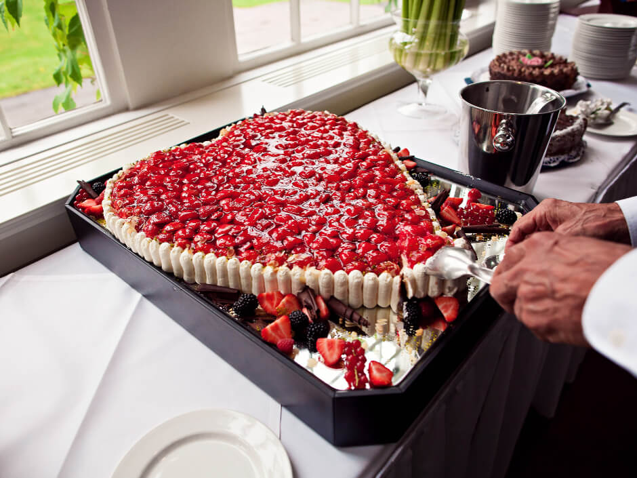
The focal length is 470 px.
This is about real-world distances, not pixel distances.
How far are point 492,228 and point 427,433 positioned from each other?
534 millimetres

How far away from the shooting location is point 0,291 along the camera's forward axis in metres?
1.17

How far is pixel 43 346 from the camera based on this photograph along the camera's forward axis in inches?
40.0

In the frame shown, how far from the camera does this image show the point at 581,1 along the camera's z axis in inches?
146

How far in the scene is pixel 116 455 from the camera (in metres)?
0.80

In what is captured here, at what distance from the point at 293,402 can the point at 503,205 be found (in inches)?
30.9

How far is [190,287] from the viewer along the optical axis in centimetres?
105

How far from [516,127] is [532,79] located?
83 cm

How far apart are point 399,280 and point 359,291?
0.08m

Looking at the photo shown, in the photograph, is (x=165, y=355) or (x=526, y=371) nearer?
(x=165, y=355)

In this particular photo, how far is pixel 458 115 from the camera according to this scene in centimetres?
196

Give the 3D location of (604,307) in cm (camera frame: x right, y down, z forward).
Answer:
(34, 8, 56)

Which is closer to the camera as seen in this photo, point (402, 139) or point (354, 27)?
point (402, 139)

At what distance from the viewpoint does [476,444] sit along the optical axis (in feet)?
3.78

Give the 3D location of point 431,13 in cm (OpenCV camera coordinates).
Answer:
(40, -80, 167)

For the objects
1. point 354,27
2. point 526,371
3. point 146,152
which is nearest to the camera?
point 526,371

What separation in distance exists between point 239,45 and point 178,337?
1668mm

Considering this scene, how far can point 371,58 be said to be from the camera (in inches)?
92.8

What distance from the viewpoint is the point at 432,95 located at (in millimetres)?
2164

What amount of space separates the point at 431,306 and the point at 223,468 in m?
0.48

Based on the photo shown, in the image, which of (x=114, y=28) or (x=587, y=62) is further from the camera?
(x=587, y=62)

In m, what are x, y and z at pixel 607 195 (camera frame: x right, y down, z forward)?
(0.92, -0.14, 1.50)

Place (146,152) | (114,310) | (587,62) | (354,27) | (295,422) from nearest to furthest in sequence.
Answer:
(295,422), (114,310), (146,152), (587,62), (354,27)
